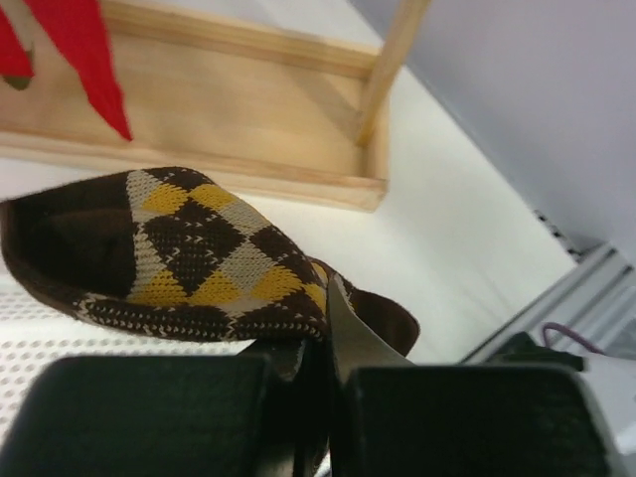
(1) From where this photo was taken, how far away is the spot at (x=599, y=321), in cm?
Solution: 48cm
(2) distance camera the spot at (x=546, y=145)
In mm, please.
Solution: 547mm
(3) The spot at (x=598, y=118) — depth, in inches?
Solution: 19in
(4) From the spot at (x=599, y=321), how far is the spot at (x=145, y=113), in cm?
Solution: 63cm
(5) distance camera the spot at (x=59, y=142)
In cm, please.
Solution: 40cm
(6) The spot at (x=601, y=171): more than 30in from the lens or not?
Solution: No
